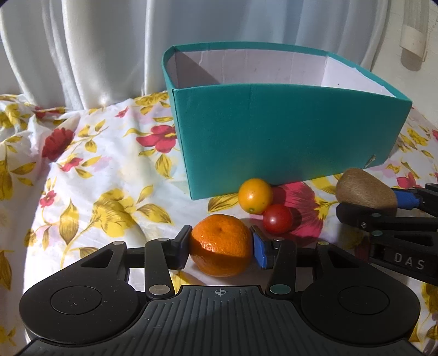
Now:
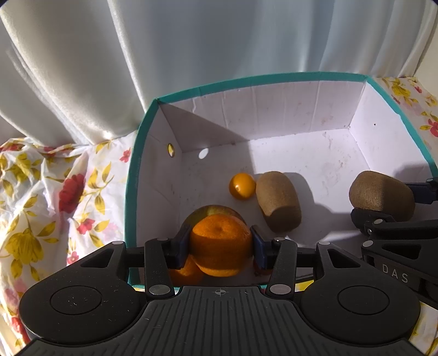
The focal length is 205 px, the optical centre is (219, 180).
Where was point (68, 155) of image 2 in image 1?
[58, 117]
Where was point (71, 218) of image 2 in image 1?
[54, 162]
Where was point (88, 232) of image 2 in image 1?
[73, 168]
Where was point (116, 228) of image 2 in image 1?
[110, 159]
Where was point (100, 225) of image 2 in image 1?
[89, 161]
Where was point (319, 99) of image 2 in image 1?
[294, 67]
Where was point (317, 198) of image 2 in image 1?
hidden
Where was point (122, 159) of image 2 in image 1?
[117, 116]
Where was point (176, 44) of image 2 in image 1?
[185, 24]
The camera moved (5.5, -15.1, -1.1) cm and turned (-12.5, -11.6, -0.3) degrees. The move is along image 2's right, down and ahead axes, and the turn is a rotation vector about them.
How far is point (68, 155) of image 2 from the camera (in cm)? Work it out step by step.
Match in image 1: (58, 117)
Lens distortion: too large to triangulate
Estimated depth ≈ 35.5 cm
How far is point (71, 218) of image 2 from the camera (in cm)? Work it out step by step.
Match in image 1: (54, 162)
Lens distortion: too large to triangulate
Estimated depth ≈ 28.6 cm
